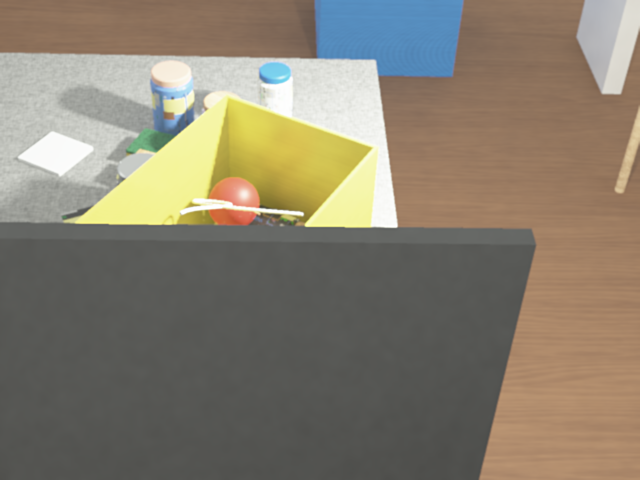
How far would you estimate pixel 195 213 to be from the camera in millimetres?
1519

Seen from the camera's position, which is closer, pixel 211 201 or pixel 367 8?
pixel 211 201

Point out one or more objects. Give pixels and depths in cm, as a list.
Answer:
- tile (55,153): 171.4 cm

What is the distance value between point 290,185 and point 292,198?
0.025 metres

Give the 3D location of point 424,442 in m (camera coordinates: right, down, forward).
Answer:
(0.101, 0.197, 0.942)

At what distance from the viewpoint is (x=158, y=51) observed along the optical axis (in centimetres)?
343.6

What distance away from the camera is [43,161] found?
5.560 ft

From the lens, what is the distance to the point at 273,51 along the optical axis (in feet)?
11.370

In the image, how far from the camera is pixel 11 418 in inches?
35.56

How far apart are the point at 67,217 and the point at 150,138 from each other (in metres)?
0.222

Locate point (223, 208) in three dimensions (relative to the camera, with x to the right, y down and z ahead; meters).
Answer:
(-0.143, -0.047, 1.437)

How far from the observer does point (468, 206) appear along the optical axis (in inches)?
111.73

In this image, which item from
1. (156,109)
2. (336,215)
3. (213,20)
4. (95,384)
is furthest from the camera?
(213,20)

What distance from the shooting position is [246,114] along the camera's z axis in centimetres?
148.3

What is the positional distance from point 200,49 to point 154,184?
2171 millimetres

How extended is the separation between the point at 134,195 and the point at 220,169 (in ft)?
0.754

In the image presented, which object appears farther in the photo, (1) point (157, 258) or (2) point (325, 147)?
(2) point (325, 147)

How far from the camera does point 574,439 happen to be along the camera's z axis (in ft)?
7.253
